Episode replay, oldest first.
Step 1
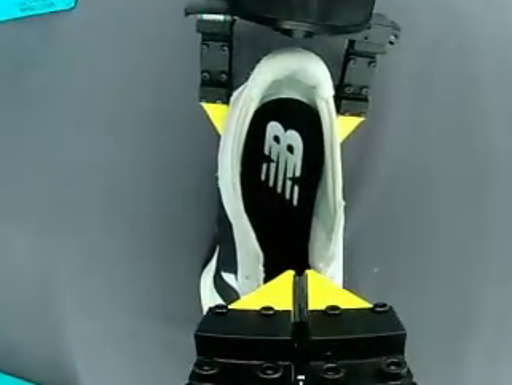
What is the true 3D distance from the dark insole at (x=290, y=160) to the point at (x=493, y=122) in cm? 23.7
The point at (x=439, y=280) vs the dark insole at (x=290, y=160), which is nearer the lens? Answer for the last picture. dark insole at (x=290, y=160)
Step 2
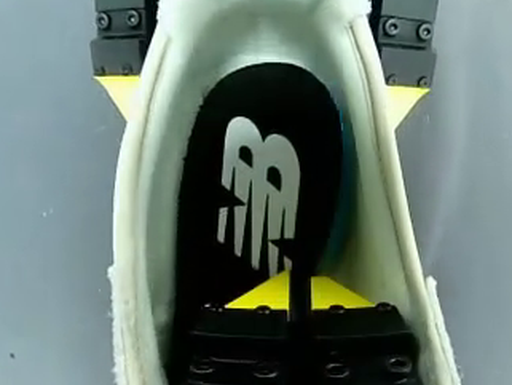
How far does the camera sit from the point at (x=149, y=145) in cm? 8.5
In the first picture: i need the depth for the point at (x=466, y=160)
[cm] 29.2
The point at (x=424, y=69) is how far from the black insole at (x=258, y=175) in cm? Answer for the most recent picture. 6.7
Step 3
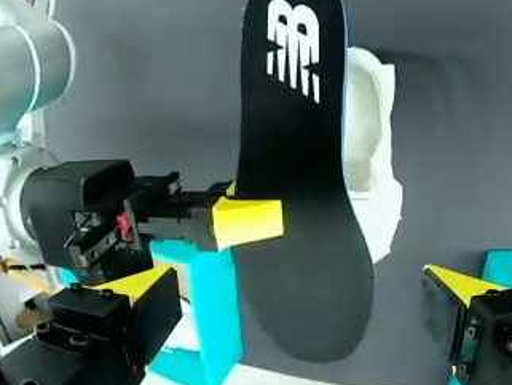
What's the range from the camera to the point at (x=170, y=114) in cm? 57.2
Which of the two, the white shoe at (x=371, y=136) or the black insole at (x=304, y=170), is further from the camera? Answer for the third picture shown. white shoe
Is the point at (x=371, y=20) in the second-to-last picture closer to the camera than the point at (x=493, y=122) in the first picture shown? yes
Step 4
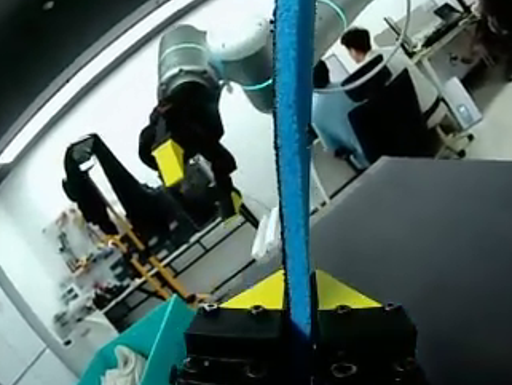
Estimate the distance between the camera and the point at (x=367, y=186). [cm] 90.4
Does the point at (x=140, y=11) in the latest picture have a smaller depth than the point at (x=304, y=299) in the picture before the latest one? no
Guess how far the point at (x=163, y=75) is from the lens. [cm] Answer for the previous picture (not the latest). 55.9
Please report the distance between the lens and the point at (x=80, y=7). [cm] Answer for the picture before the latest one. 61.6
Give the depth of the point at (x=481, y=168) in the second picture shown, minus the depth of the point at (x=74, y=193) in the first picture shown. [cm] -12.4
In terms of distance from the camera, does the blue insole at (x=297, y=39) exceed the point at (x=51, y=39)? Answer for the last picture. no
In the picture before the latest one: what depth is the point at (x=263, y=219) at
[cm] 19.2
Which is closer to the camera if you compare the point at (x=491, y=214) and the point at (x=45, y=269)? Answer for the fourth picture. point at (x=491, y=214)
